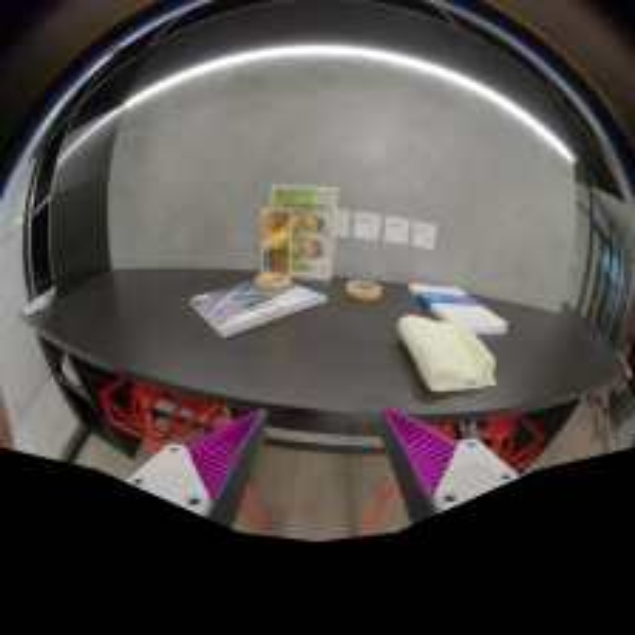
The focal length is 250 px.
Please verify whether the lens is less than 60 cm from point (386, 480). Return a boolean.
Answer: false
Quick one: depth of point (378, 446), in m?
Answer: That's 1.278 m.
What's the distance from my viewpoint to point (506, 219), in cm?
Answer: Approximately 69.8 cm.
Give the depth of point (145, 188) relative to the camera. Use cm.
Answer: Point (145, 188) sits about 74.9 cm away.
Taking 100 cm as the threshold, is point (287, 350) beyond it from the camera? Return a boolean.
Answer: false
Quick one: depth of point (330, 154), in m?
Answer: I'd say 0.689 m.
